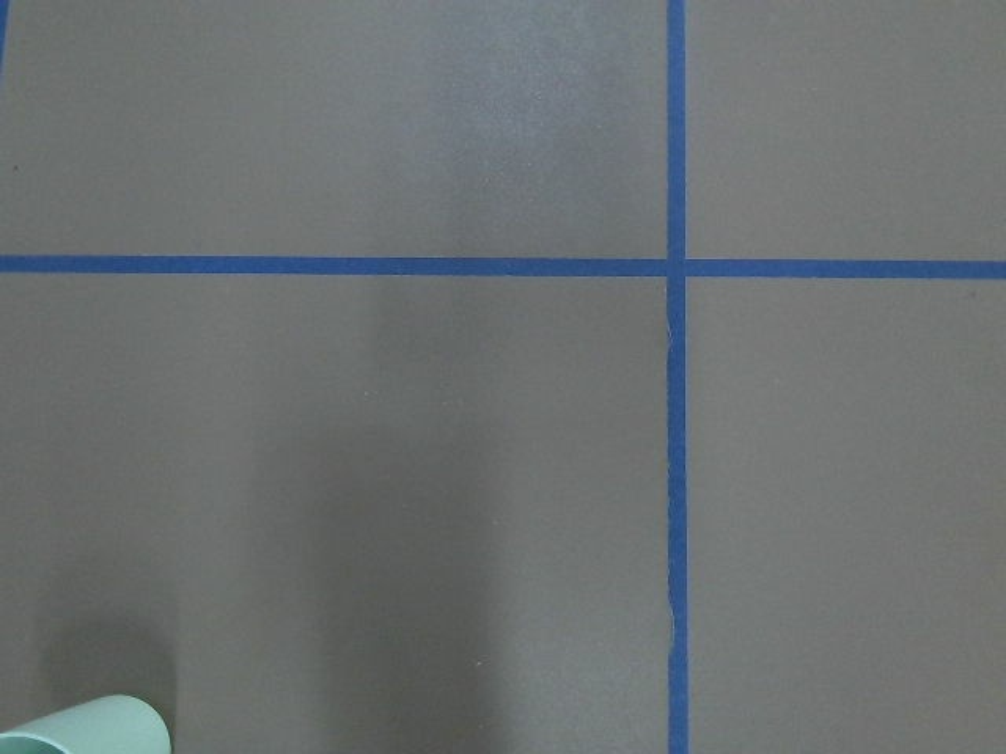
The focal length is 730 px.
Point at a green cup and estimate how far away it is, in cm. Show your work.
Position in the image: (110, 723)
Edge pixels: (24, 724), (164, 724)
Size in the image = 164 - 24 = 140 px
Real size: about 7.1 cm
Distance from the camera = focal length * real size / size in the image = 730 * 7.1 / 140 = 37.0 cm
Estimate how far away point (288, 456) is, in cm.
40.0
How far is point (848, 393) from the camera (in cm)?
39.5
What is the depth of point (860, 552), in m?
0.387
